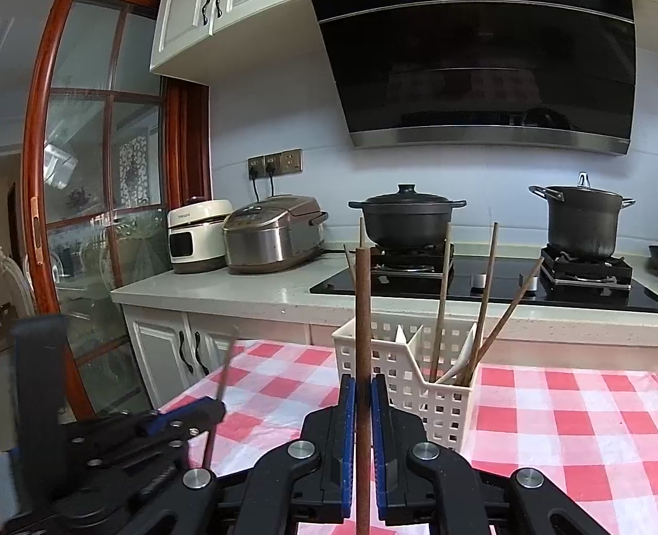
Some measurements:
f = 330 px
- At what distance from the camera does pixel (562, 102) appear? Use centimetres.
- About 68.9 cm.
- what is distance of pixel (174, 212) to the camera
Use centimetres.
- About 106.7 cm.
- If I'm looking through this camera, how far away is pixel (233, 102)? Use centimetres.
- About 132.8 cm.
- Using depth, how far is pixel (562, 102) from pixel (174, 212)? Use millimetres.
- About 1270 mm.
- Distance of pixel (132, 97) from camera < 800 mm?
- No.
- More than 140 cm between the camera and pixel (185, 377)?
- No.
